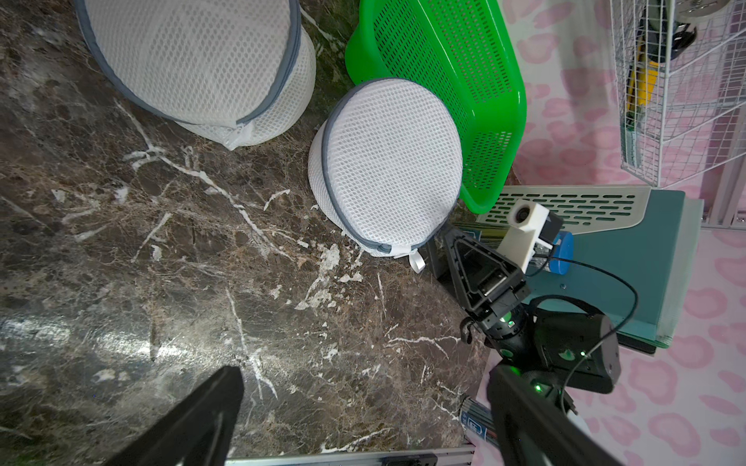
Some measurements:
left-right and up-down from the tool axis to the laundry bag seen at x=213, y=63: 11.1 cm left and 10.6 cm up
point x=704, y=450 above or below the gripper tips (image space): below
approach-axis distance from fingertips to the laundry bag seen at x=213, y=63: 16.4 cm
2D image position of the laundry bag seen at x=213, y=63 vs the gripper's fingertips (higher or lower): higher
